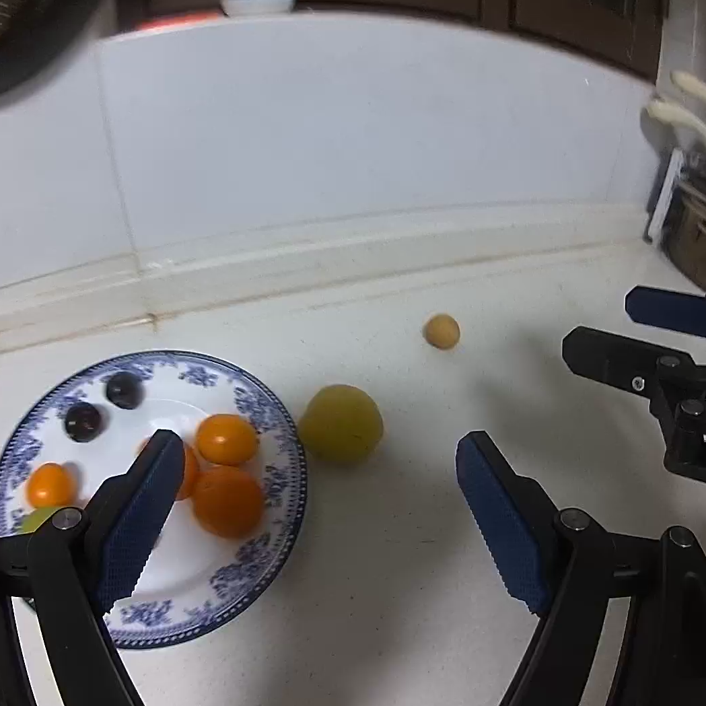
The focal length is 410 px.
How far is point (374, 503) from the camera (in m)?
0.226
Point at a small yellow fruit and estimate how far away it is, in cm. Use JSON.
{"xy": [441, 332], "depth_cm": 31.6}
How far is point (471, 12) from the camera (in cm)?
32.3
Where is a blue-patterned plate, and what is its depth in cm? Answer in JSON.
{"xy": [258, 569], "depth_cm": 18.3}
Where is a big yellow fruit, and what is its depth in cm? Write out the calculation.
Location: (342, 433)
Edges: (306, 405), (376, 447)
Apparent size = √((376 − 306)² + (447 − 405)²) = 82 px
True size ≈ 4.7 cm
Distance = focal length × true size / apparent size = 410 × 4.7 / 82 = 23.5 cm
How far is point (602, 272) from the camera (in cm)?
42.6
